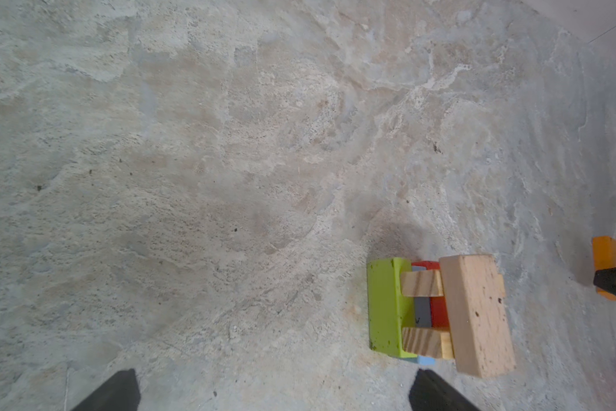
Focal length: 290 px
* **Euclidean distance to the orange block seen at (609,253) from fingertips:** 413mm.
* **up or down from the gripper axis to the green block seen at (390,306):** Down.
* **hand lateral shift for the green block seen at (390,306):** 81mm right.
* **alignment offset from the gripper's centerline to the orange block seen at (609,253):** 355mm right, then 82mm down.
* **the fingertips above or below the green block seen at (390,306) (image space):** Below.
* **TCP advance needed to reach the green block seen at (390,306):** 91mm.
